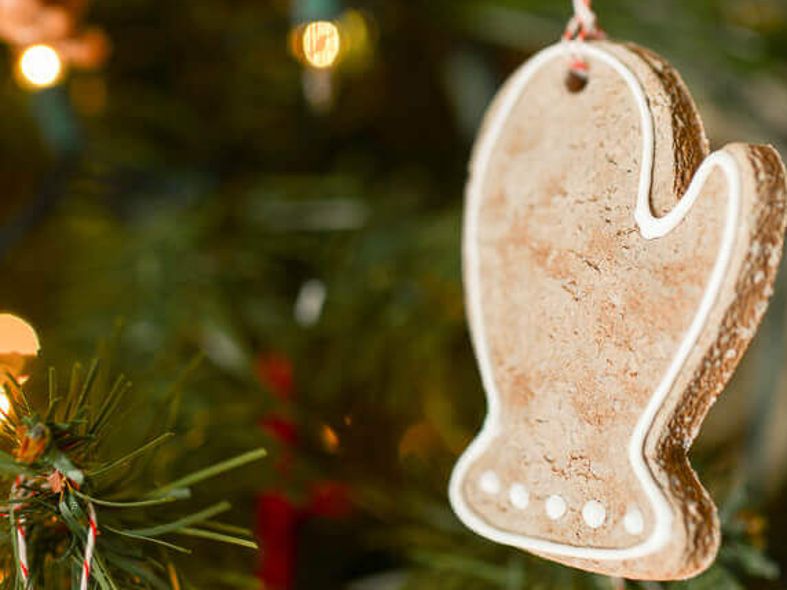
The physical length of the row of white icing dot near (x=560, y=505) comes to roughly 24 millimetres.
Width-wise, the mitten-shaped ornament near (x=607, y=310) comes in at 41 millimetres.
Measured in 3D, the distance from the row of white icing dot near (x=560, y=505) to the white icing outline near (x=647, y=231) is 40 millimetres.
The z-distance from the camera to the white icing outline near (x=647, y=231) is 191 millimetres.
